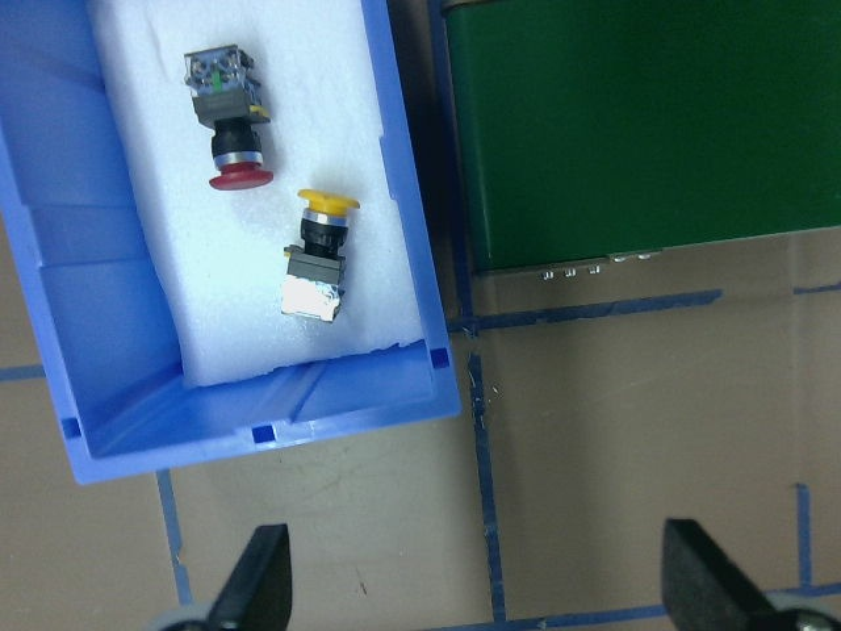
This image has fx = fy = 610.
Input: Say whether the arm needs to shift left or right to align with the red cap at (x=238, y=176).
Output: left
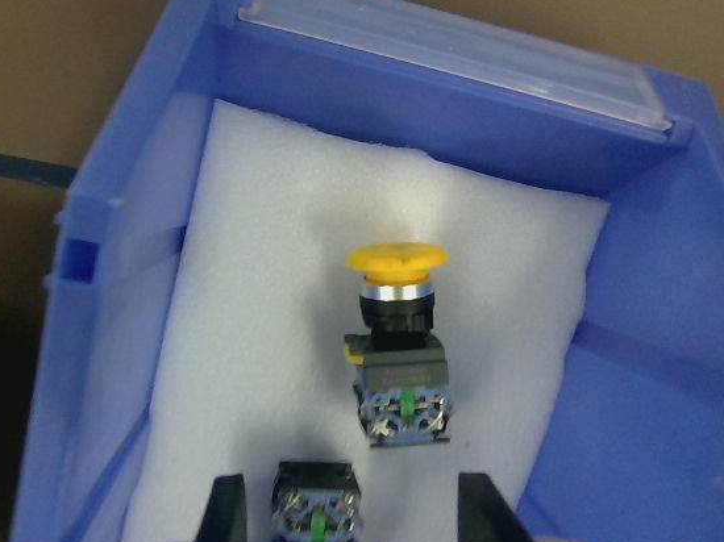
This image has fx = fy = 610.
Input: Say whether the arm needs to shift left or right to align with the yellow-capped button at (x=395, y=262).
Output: right
